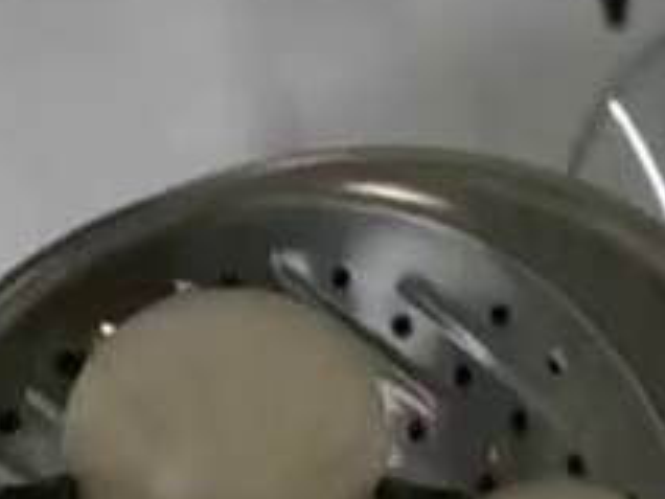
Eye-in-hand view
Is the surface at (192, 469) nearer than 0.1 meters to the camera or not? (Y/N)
N
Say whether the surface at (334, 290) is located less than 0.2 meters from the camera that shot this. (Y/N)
N
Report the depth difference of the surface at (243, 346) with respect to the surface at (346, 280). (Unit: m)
-0.069 meters
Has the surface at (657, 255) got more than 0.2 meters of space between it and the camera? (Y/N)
Y
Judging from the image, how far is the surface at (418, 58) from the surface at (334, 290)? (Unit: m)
0.215 meters
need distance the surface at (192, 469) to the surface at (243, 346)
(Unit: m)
0.032 meters
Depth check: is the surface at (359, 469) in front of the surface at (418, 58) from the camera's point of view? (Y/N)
Y
